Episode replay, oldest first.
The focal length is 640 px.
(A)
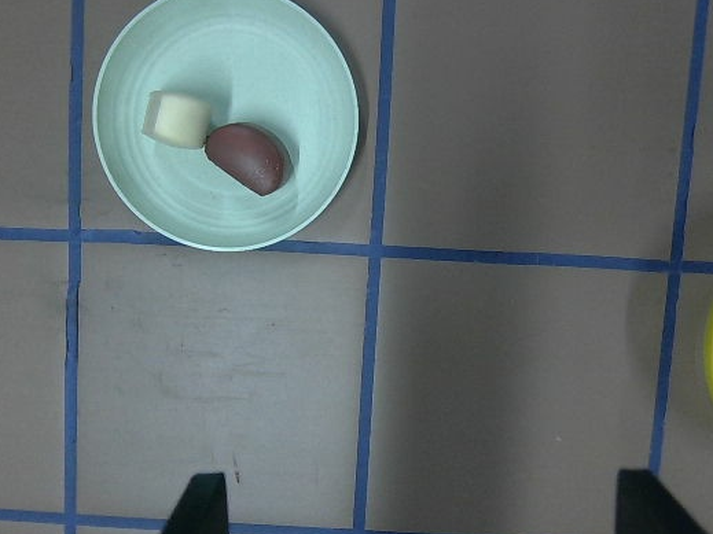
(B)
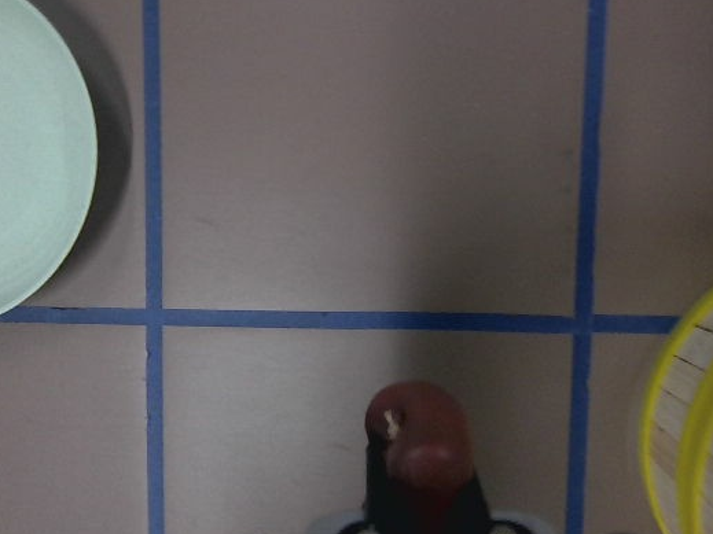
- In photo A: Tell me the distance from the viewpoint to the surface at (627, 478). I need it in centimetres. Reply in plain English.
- 14.1 cm.
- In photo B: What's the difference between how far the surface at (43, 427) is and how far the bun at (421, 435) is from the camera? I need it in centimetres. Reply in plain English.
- 25.9 cm, approximately.
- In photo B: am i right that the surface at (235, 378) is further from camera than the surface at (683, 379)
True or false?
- True.
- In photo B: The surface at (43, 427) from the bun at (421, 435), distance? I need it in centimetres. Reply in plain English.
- roughly 33.4 cm
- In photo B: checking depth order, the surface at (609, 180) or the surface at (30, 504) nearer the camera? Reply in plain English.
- The surface at (609, 180) is nearer.
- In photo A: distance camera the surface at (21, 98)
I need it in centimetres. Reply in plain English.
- About 50.6 cm from the camera.
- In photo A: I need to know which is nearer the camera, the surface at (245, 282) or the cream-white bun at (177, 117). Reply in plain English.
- It looks like the cream-white bun at (177, 117) is nearer.
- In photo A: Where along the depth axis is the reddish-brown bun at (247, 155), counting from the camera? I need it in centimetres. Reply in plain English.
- Roughly 46.4 cm.
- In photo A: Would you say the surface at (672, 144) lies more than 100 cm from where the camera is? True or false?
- False.
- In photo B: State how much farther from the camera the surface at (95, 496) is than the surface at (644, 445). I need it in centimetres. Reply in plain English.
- Estimated 5.2 cm.
